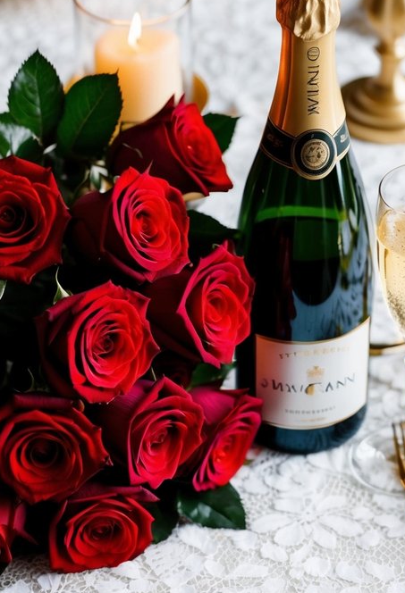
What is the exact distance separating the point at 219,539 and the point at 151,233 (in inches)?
9.4

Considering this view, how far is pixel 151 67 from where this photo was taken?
107 cm

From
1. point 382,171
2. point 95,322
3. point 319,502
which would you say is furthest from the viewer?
point 382,171

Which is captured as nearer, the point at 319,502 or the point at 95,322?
the point at 95,322

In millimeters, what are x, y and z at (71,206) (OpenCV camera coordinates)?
(-92, -64, 836)

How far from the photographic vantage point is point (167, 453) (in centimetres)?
83

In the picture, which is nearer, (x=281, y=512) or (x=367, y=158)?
(x=281, y=512)

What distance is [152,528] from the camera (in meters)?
0.86

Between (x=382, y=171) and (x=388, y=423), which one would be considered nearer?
(x=388, y=423)

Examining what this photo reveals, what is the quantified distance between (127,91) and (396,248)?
0.38 metres

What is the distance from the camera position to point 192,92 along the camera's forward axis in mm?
1173

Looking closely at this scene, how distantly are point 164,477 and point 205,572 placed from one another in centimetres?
8

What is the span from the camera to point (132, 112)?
110cm

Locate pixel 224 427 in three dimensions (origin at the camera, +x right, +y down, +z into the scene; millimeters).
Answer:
(16, 93, 851)

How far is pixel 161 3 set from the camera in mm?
1192

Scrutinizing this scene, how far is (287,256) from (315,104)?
134 millimetres

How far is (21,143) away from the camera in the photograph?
0.91 m

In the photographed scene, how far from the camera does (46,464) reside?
2.60 ft

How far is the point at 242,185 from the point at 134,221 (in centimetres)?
38

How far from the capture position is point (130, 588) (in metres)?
0.84

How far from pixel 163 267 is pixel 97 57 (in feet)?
1.19

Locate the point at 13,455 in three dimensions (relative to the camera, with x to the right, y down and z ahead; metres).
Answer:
(-0.12, 0.10, 0.78)

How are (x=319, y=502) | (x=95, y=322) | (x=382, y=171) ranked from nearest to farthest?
(x=95, y=322)
(x=319, y=502)
(x=382, y=171)
